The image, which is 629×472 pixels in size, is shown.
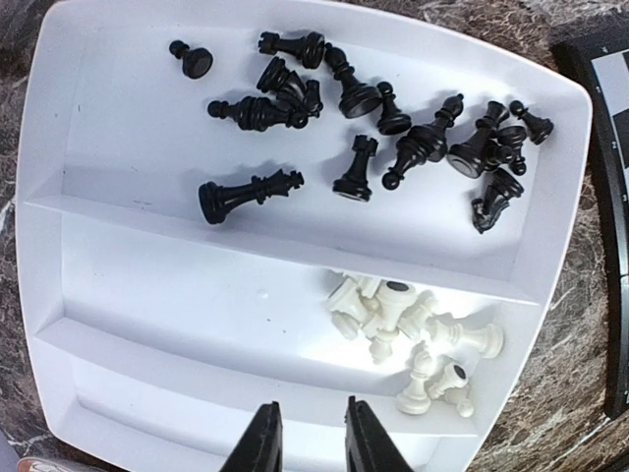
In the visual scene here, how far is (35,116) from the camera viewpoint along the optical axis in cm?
12.6

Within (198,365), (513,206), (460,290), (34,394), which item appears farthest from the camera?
(34,394)

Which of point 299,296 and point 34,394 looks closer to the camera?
point 299,296

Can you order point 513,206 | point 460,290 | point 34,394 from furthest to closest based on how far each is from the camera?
point 34,394 > point 513,206 > point 460,290

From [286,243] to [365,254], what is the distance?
0.038 m

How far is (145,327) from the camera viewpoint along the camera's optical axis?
17.4cm

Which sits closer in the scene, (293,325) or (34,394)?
(293,325)

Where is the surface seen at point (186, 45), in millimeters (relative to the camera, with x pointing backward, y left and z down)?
(-138, 58, -93)

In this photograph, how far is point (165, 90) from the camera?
0.148 m

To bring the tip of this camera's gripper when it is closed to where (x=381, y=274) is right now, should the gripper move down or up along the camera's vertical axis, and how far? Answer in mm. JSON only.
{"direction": "up", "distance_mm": 39}

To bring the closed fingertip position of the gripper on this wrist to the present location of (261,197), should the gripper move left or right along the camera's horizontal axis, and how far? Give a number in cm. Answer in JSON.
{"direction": "left", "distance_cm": 2.2}

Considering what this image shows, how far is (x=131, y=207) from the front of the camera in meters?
0.161

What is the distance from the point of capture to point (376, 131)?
14.7 centimetres

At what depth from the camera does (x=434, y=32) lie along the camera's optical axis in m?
0.108

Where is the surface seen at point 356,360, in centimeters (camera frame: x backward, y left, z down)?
(-17.2, -2.7, 6.6)

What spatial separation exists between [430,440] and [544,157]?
7.17 inches

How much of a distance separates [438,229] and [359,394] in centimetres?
10.1

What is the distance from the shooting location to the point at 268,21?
129 mm

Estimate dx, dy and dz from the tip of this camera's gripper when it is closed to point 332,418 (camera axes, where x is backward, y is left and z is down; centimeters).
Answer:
(-6.2, -1.1, 3.7)

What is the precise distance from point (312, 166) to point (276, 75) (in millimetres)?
45

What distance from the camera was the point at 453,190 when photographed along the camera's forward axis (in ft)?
0.497

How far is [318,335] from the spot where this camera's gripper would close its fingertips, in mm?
77

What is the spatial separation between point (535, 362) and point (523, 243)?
0.086 meters

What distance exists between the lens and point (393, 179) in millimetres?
140

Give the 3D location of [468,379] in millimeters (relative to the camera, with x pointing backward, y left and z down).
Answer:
(-172, -96, 84)

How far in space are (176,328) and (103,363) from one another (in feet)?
0.154
